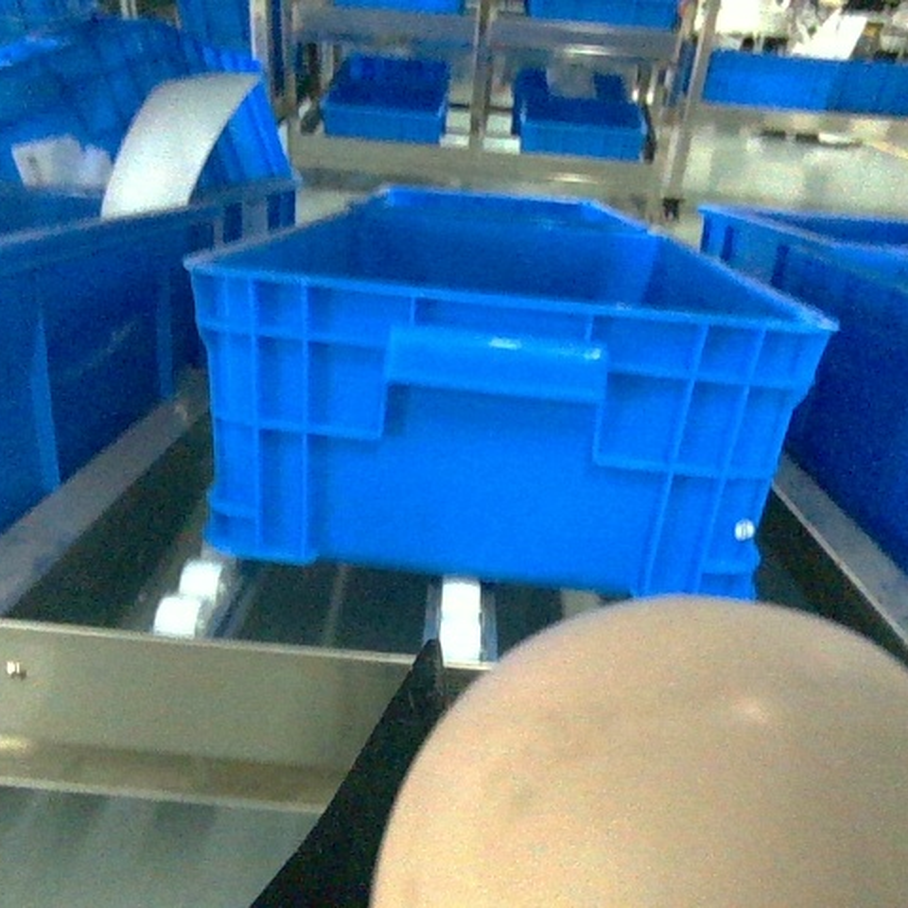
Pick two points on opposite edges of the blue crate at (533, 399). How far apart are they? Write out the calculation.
True size ≈ 28.8 cm
Opposite edges: (210, 370), (785, 423)
Size in the image = sqrt((785 - 210)^2 + (423 - 370)^2) = 577 px
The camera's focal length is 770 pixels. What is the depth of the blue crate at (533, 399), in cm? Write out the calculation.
Distance = focal length * true size / size in the image = 770 * 28.8 / 577 = 38.4 cm
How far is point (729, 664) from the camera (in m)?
0.083
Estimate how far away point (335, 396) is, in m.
0.372
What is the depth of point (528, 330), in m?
0.356
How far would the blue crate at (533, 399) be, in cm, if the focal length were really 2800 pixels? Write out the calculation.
Distance = focal length * true size / size in the image = 2800 * 28.8 / 577 = 139.8 cm
